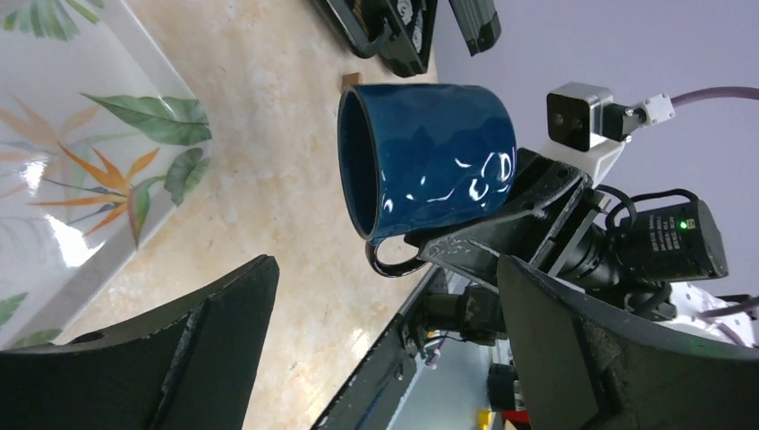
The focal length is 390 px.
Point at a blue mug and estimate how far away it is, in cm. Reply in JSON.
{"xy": [425, 133], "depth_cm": 19.8}
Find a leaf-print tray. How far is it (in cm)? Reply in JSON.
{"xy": [106, 133], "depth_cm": 23.6}
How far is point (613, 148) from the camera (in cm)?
27.5
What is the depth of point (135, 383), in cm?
6.5
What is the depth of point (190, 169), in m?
0.278
